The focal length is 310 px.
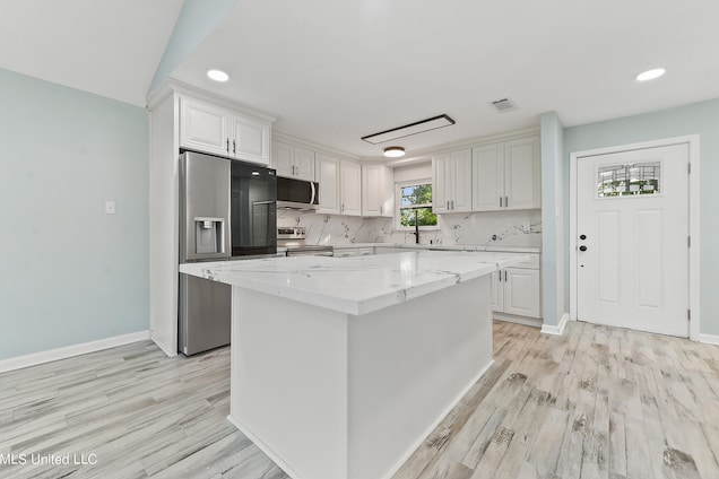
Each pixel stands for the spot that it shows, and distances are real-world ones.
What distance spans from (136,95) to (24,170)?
106 centimetres

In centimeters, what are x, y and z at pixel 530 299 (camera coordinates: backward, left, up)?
(-346, -192, -68)

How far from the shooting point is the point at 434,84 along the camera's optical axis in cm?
255

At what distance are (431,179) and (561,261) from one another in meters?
2.16

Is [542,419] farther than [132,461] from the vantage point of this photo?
Yes

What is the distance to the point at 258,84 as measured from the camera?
2.53 metres

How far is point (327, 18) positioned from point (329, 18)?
13 mm

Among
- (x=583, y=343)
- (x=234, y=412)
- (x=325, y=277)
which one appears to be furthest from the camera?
(x=583, y=343)

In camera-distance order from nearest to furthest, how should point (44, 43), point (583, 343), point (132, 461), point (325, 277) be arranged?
point (325, 277) < point (132, 461) < point (44, 43) < point (583, 343)

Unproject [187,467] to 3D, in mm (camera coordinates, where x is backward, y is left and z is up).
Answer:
(-1369, 766, -1011)

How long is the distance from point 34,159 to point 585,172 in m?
5.27

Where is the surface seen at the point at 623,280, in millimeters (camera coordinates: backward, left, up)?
(-3335, -2855, -445)

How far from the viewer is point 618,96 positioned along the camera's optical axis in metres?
2.78

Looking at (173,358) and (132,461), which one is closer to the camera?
(132,461)

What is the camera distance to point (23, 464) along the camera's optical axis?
1.39 m

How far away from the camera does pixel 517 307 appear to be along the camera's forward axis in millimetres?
3569

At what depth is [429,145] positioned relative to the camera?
4.29 m

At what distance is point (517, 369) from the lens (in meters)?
2.35

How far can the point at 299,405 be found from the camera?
1300 millimetres

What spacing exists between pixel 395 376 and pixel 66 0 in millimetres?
3282

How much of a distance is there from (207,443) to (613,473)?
6.08 feet

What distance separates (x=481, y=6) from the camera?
1.68 m

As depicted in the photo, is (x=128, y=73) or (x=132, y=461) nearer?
(x=132, y=461)
